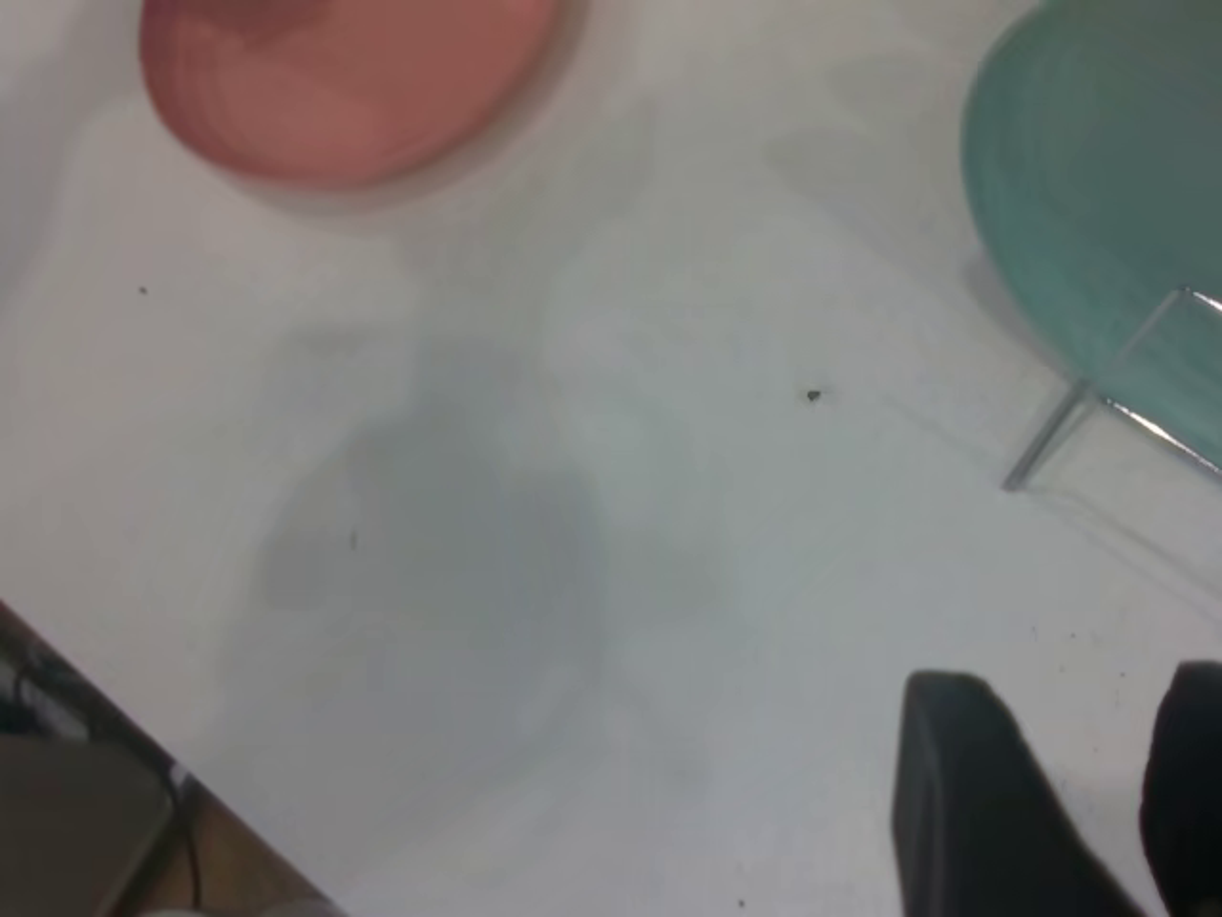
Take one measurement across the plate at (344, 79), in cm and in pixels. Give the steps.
Real size ≈ 16.5 cm
Edge pixels: (149, 95), (514, 95)
Apparent size = 514 − 149 = 365 px
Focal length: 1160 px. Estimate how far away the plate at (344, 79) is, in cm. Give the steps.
Depth = focal length × real size ÷ apparent size = 1160 × 16.5 ÷ 365 = 52.4 cm
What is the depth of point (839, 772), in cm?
38.0
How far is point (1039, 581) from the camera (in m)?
0.38
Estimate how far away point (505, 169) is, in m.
0.48
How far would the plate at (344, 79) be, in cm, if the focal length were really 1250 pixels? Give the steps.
Depth = focal length × real size ÷ apparent size = 1250 × 16.5 ÷ 365 = 56.5 cm
